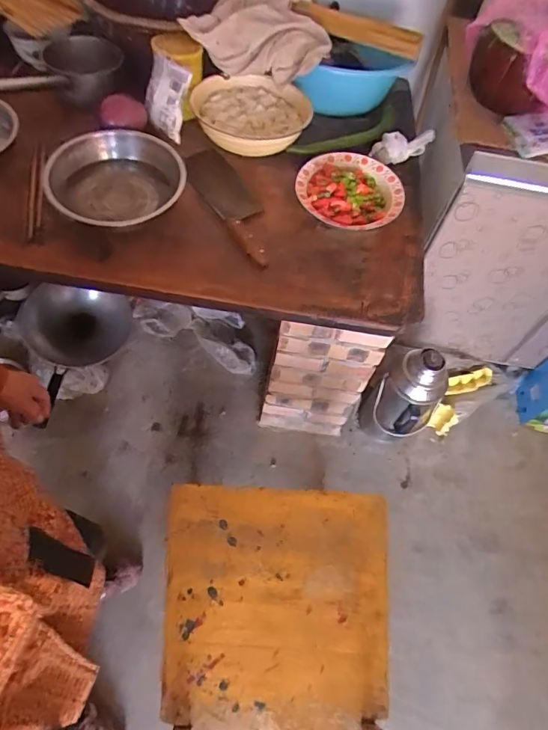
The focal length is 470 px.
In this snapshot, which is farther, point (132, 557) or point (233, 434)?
point (233, 434)

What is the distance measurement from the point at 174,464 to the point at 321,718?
71.5 cm

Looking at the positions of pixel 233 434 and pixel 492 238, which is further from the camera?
pixel 233 434

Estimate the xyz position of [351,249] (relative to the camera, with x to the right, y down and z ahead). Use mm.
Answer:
(143, -214, 872)

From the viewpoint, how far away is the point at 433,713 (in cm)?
105.6

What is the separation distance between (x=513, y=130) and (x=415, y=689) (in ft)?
3.972

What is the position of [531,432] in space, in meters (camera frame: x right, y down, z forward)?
(0.789, 0.207, 1.443)

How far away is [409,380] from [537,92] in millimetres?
618

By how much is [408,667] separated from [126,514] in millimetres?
770

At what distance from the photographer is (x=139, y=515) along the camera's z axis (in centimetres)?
120.7

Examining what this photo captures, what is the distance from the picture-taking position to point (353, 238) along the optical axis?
0.879 m

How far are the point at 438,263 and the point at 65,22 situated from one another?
3.155 feet

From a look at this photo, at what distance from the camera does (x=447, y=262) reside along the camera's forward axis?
113.6 centimetres

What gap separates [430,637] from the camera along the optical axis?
1144 millimetres

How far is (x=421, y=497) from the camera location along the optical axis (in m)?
1.301

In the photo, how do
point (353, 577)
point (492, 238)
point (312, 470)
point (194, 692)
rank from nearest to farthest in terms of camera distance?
point (194, 692)
point (353, 577)
point (492, 238)
point (312, 470)

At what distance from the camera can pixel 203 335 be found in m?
1.443

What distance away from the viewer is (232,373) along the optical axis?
1430 millimetres

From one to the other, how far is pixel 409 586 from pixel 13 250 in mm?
1153

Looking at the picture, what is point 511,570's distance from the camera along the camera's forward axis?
1214 millimetres

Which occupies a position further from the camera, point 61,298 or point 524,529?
point 61,298

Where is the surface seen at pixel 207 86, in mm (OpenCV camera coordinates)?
(-143, -603, 1021)

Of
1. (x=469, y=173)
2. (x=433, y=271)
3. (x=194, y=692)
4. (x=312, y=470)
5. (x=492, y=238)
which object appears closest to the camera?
(x=194, y=692)
